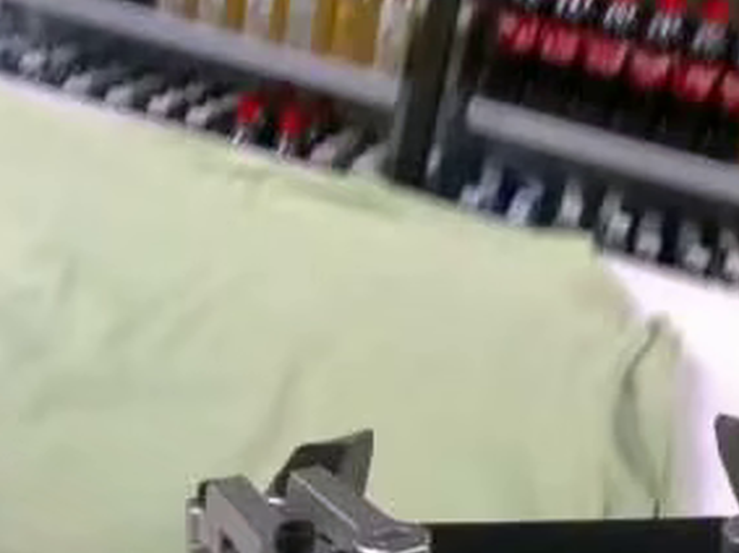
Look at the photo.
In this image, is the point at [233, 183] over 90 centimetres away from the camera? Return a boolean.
False
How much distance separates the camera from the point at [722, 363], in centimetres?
Roughly 40.0 centimetres
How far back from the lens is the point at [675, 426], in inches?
Roughly 14.0 inches
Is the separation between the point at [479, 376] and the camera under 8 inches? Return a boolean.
False
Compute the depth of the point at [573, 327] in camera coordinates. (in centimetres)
Roughly 41.7 centimetres
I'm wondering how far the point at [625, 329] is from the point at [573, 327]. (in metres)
Roughly 0.027 metres
